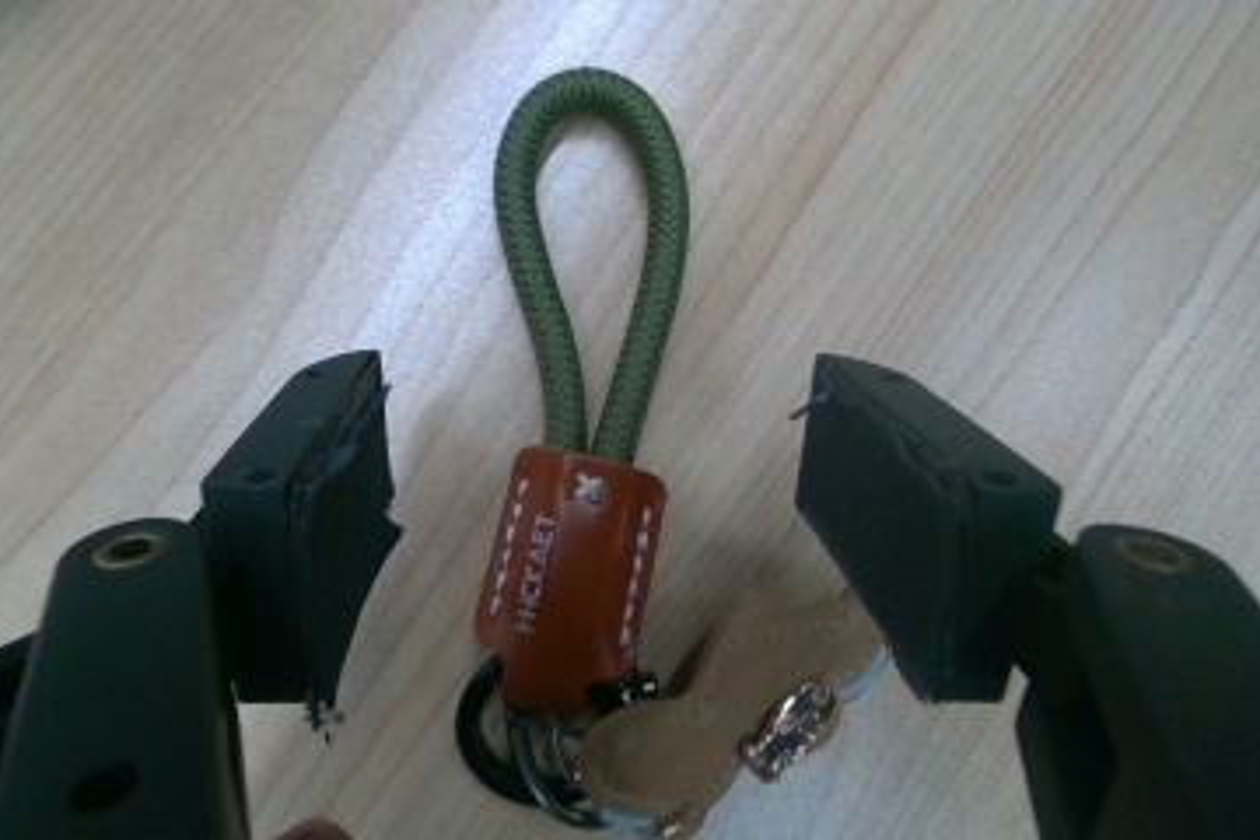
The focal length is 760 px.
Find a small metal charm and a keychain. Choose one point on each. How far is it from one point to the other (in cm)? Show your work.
Small metal charm: pixel (789, 726), depth ≈ 12.1 cm
Keychain: pixel (579, 526), depth ≈ 11.8 cm
Offset in the image plane ≈ 4.7 cm
Depth offset = 12.1 − 11.8 = 0.3 cm
Straight-line distance = √(offset in the image plane² + depth offset²) = √(4.7² + 0.3²) = 4.7 cm
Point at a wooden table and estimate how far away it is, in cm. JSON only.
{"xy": [71, 211], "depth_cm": 12.9}
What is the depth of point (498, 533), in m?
0.123
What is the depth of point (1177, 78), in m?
0.139
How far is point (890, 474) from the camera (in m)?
0.086
